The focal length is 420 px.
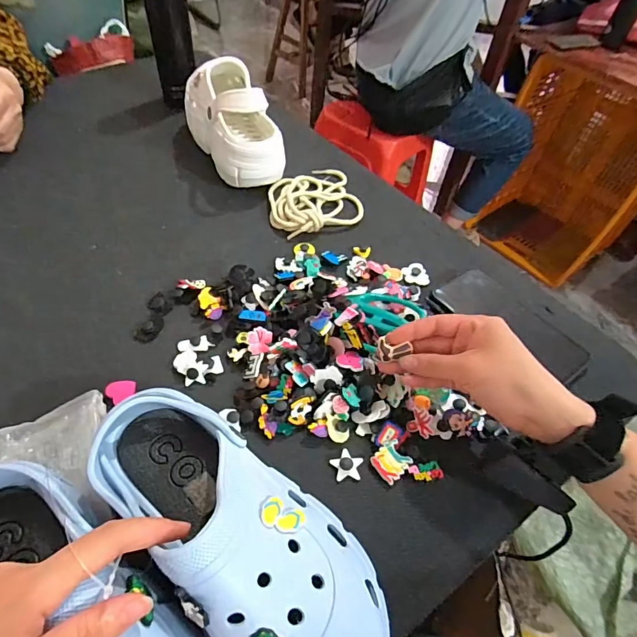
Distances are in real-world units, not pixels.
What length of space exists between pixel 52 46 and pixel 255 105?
0.976m

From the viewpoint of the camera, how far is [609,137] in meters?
1.598

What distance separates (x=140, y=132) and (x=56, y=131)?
0.428 ft

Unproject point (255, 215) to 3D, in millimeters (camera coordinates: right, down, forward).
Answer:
(-87, -134, 568)

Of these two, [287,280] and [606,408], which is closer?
[606,408]

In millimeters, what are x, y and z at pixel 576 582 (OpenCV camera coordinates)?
(408, 422, 649)

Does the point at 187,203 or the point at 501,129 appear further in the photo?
the point at 501,129

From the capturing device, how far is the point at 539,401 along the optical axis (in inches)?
11.76

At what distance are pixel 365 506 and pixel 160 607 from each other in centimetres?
18.2

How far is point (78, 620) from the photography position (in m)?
0.173

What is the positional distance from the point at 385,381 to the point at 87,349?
304 mm

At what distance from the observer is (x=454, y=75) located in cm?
122.8

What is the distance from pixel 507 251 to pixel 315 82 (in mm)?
1310

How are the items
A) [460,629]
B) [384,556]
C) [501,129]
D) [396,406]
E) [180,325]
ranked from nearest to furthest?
[384,556], [396,406], [180,325], [460,629], [501,129]

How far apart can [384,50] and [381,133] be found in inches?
7.84

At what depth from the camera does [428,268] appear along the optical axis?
0.529 meters

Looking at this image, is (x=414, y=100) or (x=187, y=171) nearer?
(x=187, y=171)

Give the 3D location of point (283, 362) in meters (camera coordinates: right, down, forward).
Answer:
(-0.035, 0.044, 0.395)

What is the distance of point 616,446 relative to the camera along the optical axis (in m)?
0.285

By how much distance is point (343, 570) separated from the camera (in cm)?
24.5

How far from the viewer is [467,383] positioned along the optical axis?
326 millimetres

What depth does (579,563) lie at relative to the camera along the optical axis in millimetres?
655

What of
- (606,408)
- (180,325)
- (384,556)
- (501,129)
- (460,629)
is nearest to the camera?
(606,408)
